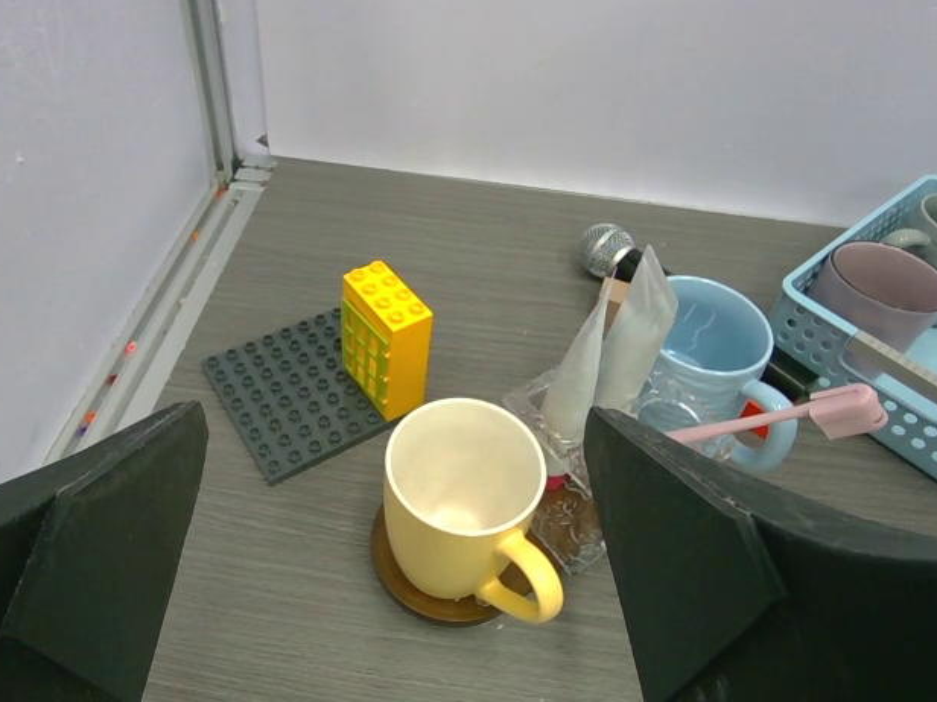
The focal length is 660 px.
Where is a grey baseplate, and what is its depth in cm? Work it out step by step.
Pixel: (303, 414)
Edges: (234, 423), (349, 375)
Apparent span = √((349 − 234)² + (423 − 375)²) = 125 px
True span ≈ 9.4 cm
Distance = focal length × true span ÷ apparent span = 660 × 9.4 ÷ 125 = 49.6 cm
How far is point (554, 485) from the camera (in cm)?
39.5
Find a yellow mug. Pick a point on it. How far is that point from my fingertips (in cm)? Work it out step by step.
Where the fingertips would meet: pixel (390, 420), depth ≈ 14.9 cm
Yellow mug: pixel (464, 480), depth ≈ 39.3 cm
Forward = object depth − fingertip depth = 39.3 − 14.9 = 24.4 cm
Right of the fingertips ≈ 3.9 cm
Down from the fingertips ≈ 6.6 cm
Straight-line distance = √(forward² + right² + down²) = √(24.4² + 3.9² + 6.6²) = 25.6 cm
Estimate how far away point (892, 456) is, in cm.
50.0
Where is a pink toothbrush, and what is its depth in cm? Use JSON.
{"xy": [846, 409], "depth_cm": 30.8}
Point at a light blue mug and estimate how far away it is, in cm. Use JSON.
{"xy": [715, 351], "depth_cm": 47.7}
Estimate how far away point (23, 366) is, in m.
0.476
